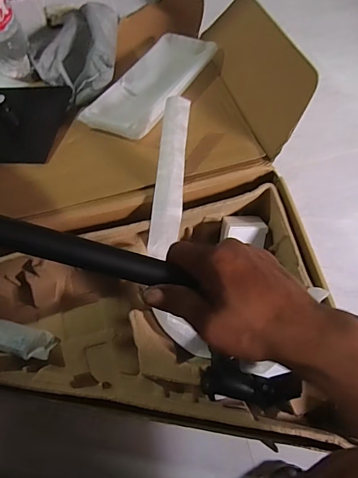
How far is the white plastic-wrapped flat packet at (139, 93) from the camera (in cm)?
76.6
